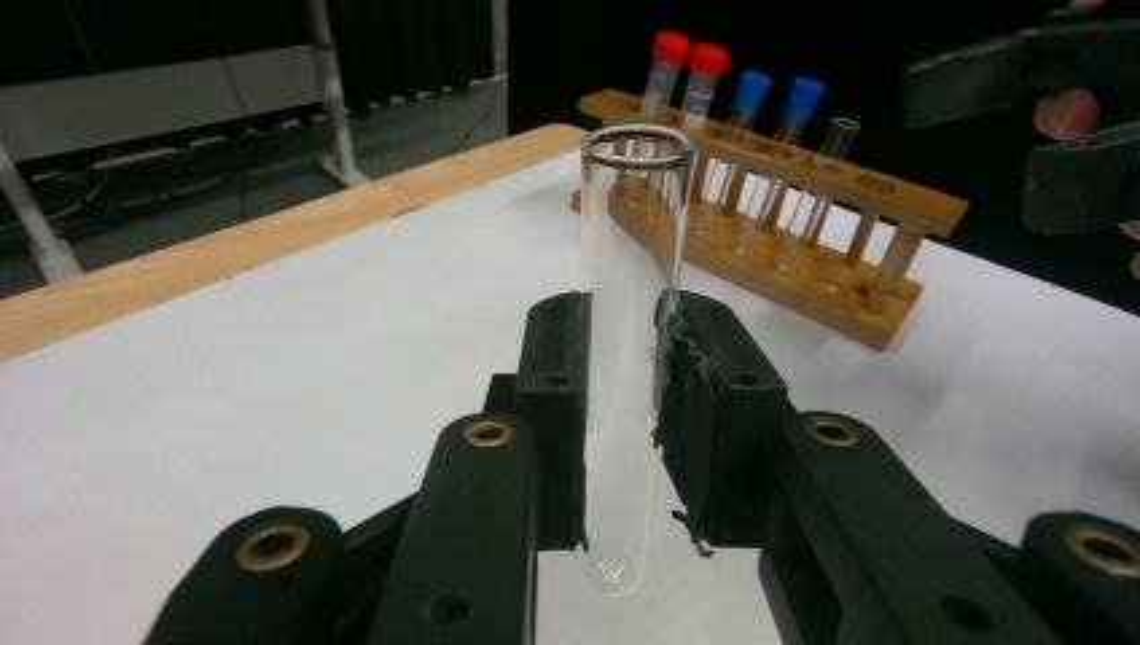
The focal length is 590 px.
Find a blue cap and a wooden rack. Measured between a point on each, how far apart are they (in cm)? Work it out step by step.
Blue cap: pixel (805, 92), depth ~ 32.3 cm
Wooden rack: pixel (853, 294), depth ~ 36.0 cm
Difference in the image plane ~ 11.9 cm
Depth difference = 36.0 - 32.3 = 3.7 cm
Distance = sqrt(difference in the image plane**2 + depth difference**2) = sqrt(11.9**2 + 3.7**2) = 12.5 cm
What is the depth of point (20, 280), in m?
1.320
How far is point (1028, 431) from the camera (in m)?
0.299
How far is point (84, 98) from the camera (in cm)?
129.1
